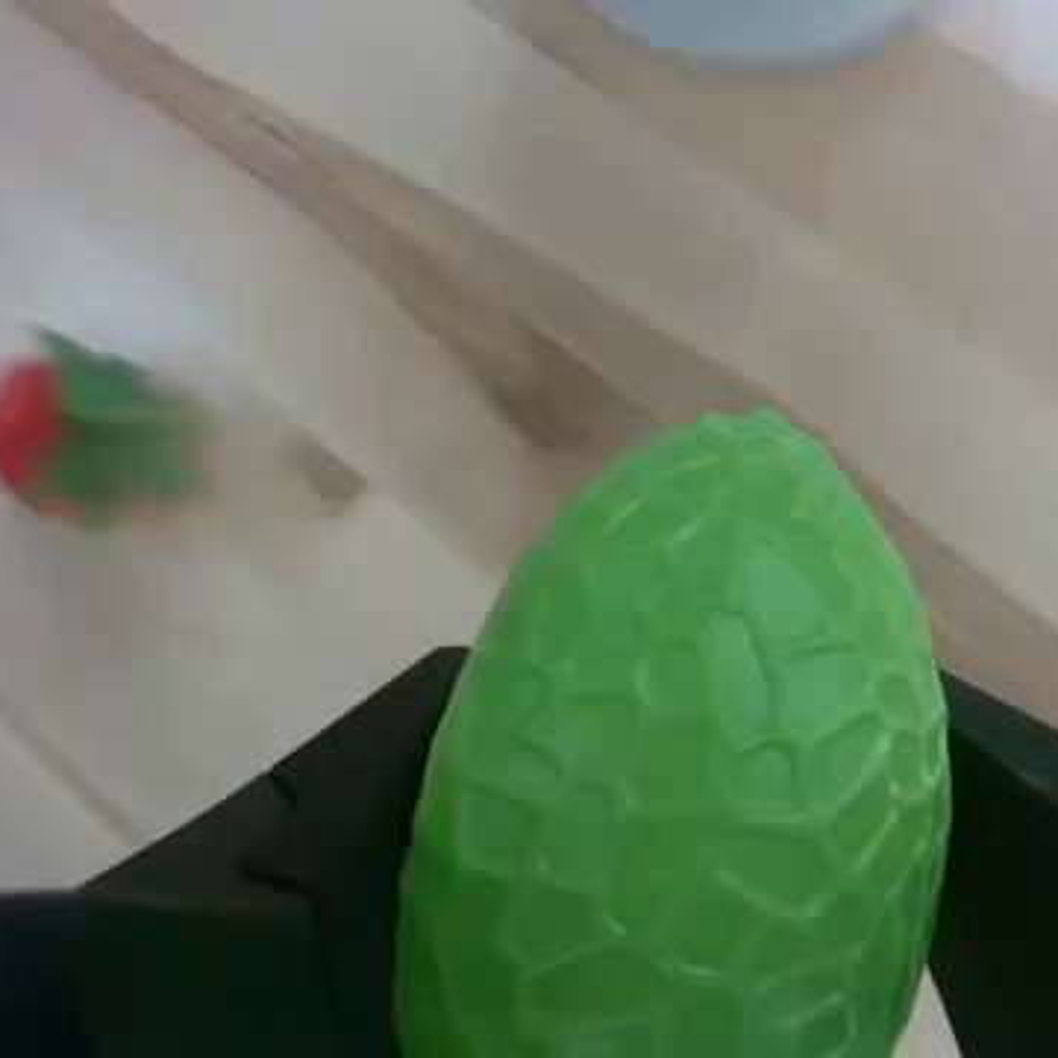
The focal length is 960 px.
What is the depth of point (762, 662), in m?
0.072
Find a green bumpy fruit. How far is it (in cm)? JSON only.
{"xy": [671, 883], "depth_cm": 6.7}
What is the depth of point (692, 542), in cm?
7.7
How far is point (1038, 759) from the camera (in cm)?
7.8
